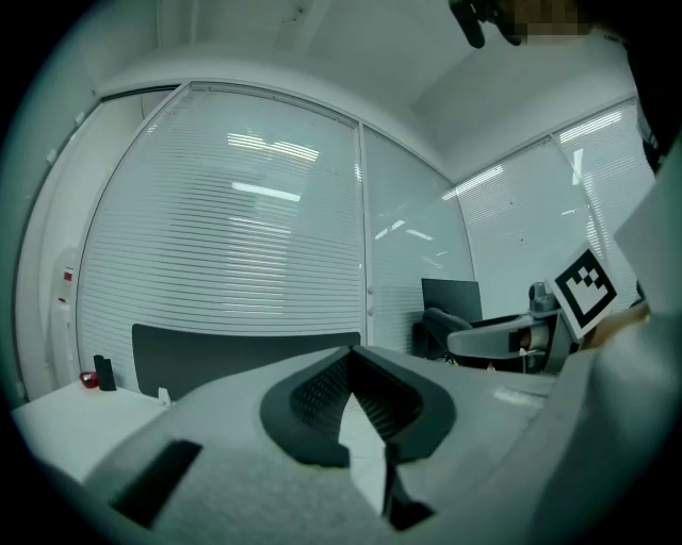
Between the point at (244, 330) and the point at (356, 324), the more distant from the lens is the point at (356, 324).
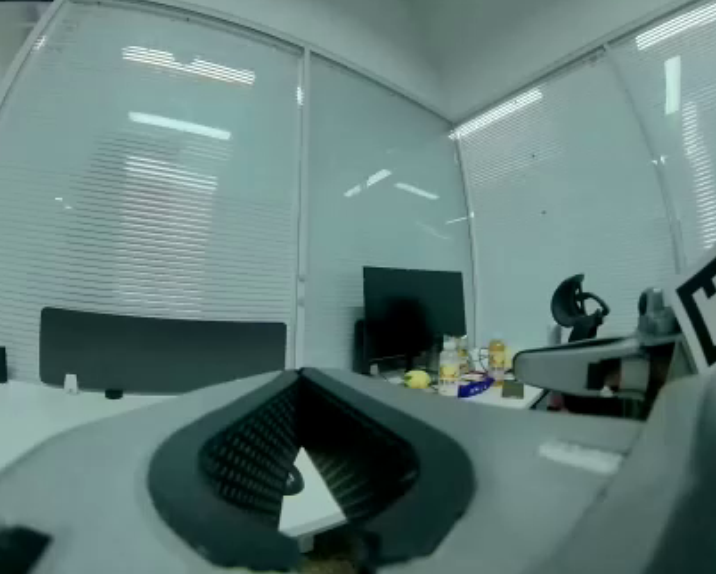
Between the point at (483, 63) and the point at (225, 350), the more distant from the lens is the point at (483, 63).
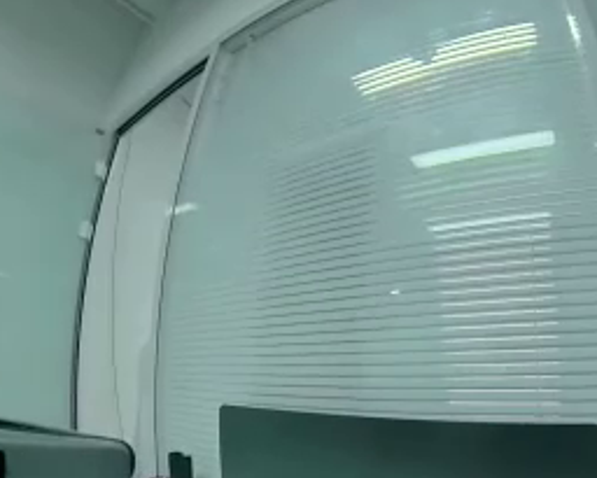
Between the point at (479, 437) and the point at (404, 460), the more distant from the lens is the point at (404, 460).
